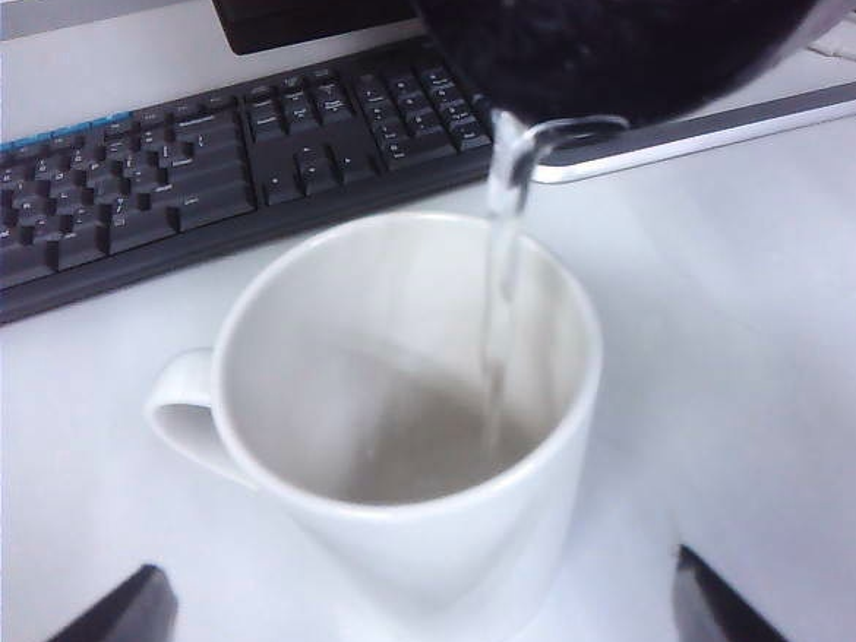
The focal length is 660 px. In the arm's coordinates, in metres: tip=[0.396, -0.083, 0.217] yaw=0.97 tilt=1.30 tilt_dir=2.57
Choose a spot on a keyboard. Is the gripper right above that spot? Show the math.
Keyboard: pixel (221, 149)
Spot straight below the gripper: below the picture
Error right in the picture ≈ -0.144 m
Error up in the picture ≈ 0.276 m
Picture right, in the arm's axes = (cos(yaw), sin(yaw)) = (cos(0.97), sin(0.97)) = (0.565, 0.825)
Picture up, in the arm's axes = (-sin(yaw), cos(yaw)) = (-0.825, 0.565)
Move = error right · picture right + error up · picture up = -0.144 · (0.565, 0.825) + 0.276 · (-0.825, 0.565) = (-0.309, 0.037) m
Goal = tip + move = (0.396, -0.083) + (-0.309, 0.037) = (0.087, -0.046) m
Length of the move = √((-0.309)² + 0.037²) = 0.311 m
Lined up (within 0.02 m)? 0.311 ≥ 0.02, so no
